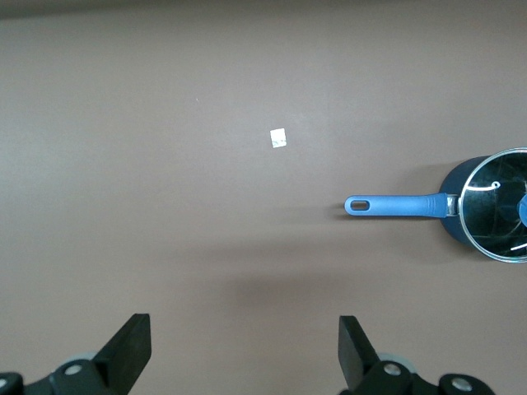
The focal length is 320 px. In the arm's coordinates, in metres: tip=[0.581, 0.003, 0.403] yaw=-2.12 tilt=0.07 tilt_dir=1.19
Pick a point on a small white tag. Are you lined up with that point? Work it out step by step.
Small white tag: pixel (278, 133)
Spot straight below the gripper: (276, 212)
Gap right in the picture ≈ 0.006 m
Gap up in the picture ≈ 0.140 m
Picture right, in the arm's axes = (cos(yaw), sin(yaw)) = (cos(-2.12), sin(-2.12)) = (-0.522, -0.853)
Picture up, in the arm's axes = (-sin(yaw), cos(yaw)) = (0.853, -0.522)
Move = gap right × picture right + gap up × picture up = 0.006 × (-0.522, -0.853) + 0.140 × (0.853, -0.522) = (0.116, -0.078) m
Goal = tip + move = (0.581, 0.003) + (0.116, -0.078) = (0.697, -0.075) m
Length of the move = √(0.116² + (-0.078)²) = 0.140 m
Lined up (within 0.02 m)? 0.140 ≥ 0.02, so no
